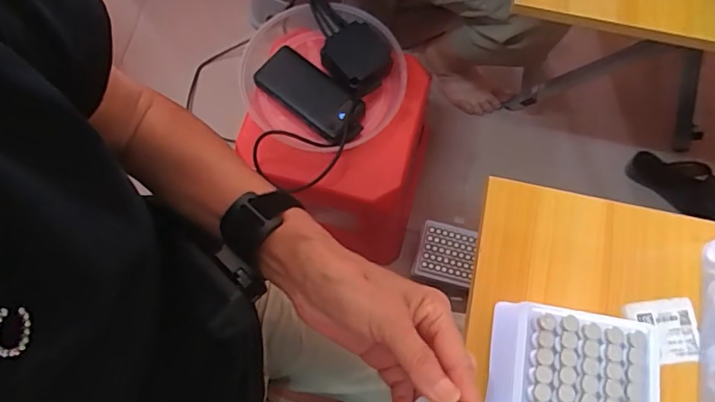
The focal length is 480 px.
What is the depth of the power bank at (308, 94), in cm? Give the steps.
Opposite edges: (257, 69), (342, 134)
True span: about 15.2 cm
Apparent span = sqrt((342 - 257)^2 + (134 - 69)^2) = 107 px
Distance from the camera = focal length * true span / apparent span = 480 * 15.2 / 107 = 68.2 cm
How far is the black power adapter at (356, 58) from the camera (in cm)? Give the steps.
Opposite edges: (327, 37), (383, 78)
True span: about 9.8 cm
Apparent span = sqrt((383 - 327)^2 + (78 - 37)^2) = 69 px
Distance from the camera = focal length * true span / apparent span = 480 * 9.8 / 69 = 68.2 cm
